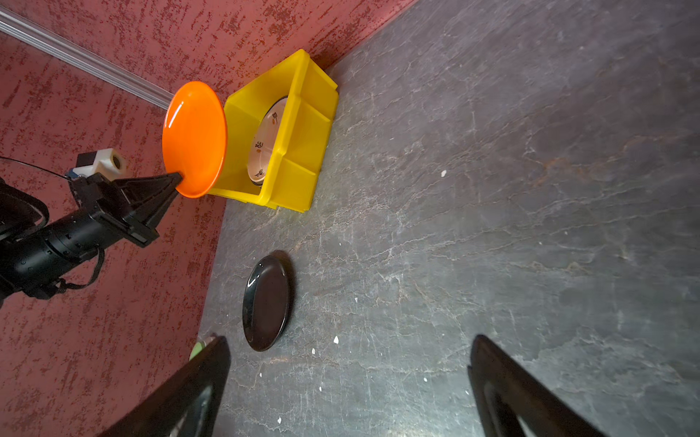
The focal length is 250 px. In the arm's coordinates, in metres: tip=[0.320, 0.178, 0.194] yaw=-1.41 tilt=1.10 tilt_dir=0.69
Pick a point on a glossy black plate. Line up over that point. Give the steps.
Glossy black plate: at (268, 295)
Spot straight below the gripper: (489, 337)
Offset right in the image ≈ -0.351 m
Offset up in the image ≈ 0.061 m
Image right, in the arm's axes = (cos(yaw), sin(yaw)) = (cos(-1.41), sin(-1.41)) = (0.160, -0.987)
Image up, in the arm's axes = (-sin(yaw), cos(yaw)) = (0.987, 0.160)
Move = offset right * image right + offset up * image up = -0.351 * (0.160, -0.987) + 0.061 * (0.987, 0.160) = (0.004, 0.356) m
Goal = tip + move = (0.320, 0.178) + (0.004, 0.356) = (0.324, 0.534) m
Distance to move = sqrt(0.004^2 + 0.356^2) = 0.356 m
Lined up before moving (within 0.02 m)? 0.356 >= 0.02, so no
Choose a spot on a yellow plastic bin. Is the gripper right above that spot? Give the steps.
Yellow plastic bin: at (295, 78)
Spot straight below the gripper: (489, 337)
Offset right in the image ≈ -0.169 m
Offset up in the image ≈ 0.344 m
Image right, in the arm's axes = (cos(yaw), sin(yaw)) = (cos(-1.41), sin(-1.41)) = (0.160, -0.987)
Image up, in the arm's axes = (-sin(yaw), cos(yaw)) = (0.987, 0.160)
Move = offset right * image right + offset up * image up = -0.169 * (0.160, -0.987) + 0.344 * (0.987, 0.160) = (0.312, 0.222) m
Goal = tip + move = (0.320, 0.178) + (0.312, 0.222) = (0.632, 0.400) m
Distance to move = sqrt(0.312^2 + 0.222^2) = 0.383 m
Lined up (within 0.02 m)? 0.383 >= 0.02, so no
